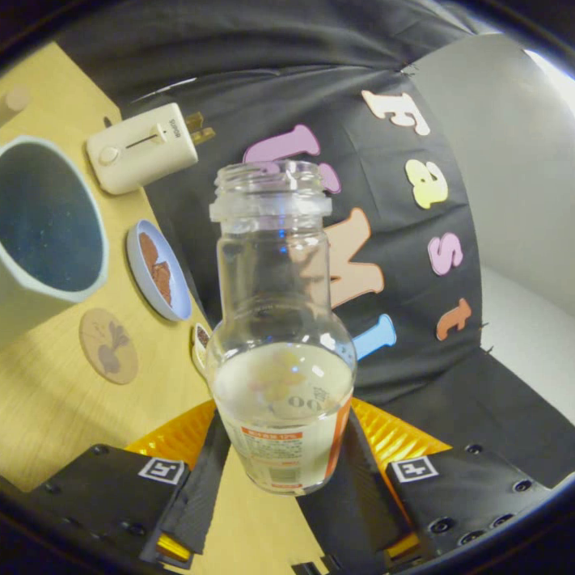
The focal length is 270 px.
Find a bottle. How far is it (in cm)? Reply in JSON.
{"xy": [280, 349], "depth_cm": 8.6}
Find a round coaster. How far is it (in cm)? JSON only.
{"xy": [107, 343], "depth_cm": 18.8}
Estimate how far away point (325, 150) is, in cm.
82.3
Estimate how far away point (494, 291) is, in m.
1.308
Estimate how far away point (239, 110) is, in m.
0.693
